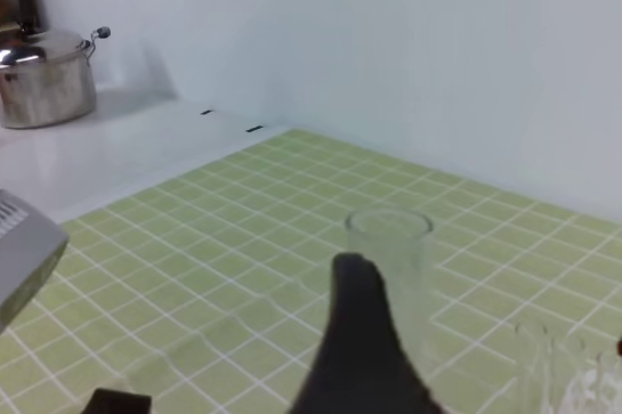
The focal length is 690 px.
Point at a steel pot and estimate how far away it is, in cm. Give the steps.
Pixel: (37, 80)
Endpoints: (35, 34), (43, 125)
Size in pixels = sqrt((43 - 35)^2 + (125 - 34)^2) = 91 px
Real size ≈ 17.9 cm
Depth = focal length * real size / size in pixels = 690 * 17.9 / 91 = 135.7 cm
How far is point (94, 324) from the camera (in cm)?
67.1
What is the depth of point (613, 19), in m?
0.687
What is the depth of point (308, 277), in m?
0.707
